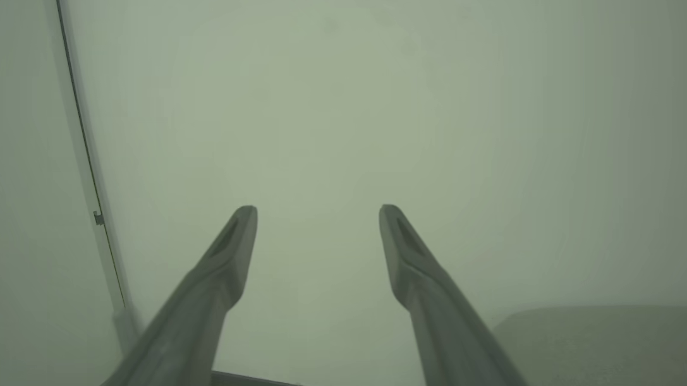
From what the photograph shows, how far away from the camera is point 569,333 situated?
415 millimetres

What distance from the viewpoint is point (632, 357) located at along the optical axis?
1.143 ft

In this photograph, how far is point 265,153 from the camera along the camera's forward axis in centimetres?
63.5

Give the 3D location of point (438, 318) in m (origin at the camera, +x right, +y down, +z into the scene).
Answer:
(0.021, 0.028, 0.067)

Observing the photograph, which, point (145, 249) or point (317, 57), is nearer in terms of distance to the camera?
point (317, 57)

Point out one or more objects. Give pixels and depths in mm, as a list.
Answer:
- wall (330, 112): 577 mm

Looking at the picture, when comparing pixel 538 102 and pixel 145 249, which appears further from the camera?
pixel 145 249

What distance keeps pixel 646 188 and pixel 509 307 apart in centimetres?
28.9

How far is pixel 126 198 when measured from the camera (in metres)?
0.759

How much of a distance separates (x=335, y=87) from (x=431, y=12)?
191 mm

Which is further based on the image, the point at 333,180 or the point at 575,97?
the point at 333,180

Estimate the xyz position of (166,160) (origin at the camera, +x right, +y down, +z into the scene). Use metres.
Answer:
(-0.414, -0.076, 0.702)

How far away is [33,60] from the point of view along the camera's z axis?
63.9 cm

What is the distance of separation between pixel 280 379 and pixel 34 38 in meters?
0.993

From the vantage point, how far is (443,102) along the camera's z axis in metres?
0.524

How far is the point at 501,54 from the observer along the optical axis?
0.484 meters

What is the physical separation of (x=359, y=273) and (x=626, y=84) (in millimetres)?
533

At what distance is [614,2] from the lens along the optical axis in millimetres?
431
